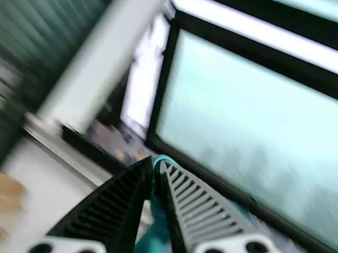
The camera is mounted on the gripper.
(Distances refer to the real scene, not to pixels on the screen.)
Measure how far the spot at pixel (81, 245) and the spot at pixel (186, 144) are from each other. Close to 0.94 metres.
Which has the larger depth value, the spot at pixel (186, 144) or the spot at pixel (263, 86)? Looks like the spot at pixel (186, 144).
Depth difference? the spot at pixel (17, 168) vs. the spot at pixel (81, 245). Close to 0.50 metres.
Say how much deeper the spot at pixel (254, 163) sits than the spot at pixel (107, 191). 0.79 metres farther.
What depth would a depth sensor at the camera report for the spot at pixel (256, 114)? Somewhere near 0.83 metres.
